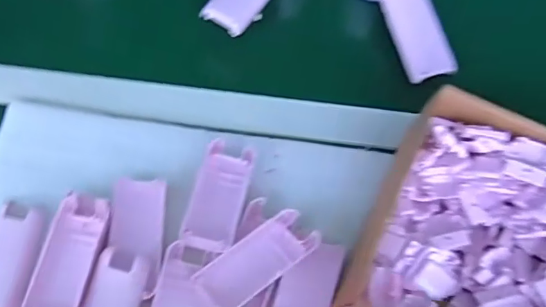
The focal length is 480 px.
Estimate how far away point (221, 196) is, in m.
0.401
